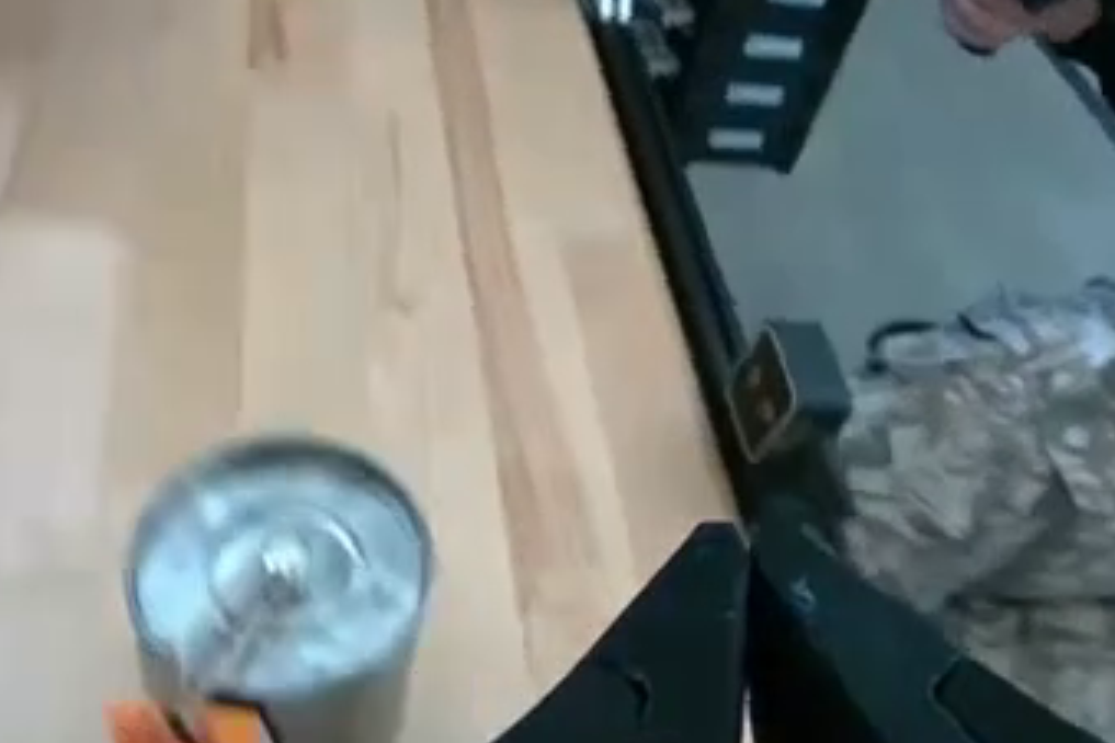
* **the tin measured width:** 2.9 inches.
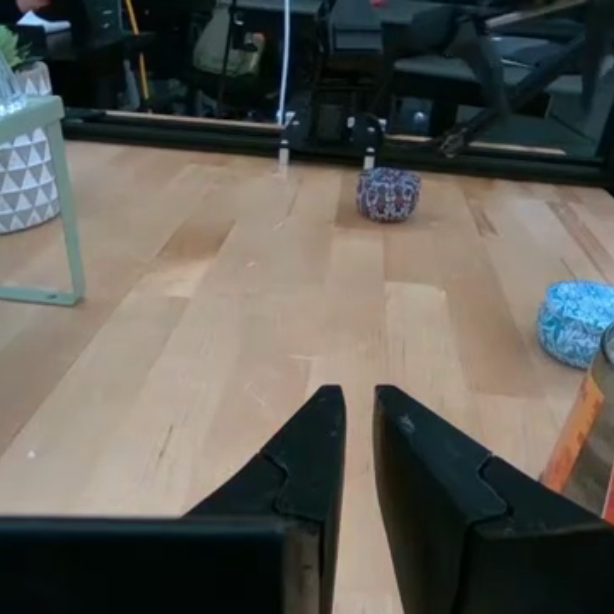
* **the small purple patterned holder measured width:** 2.2 inches.
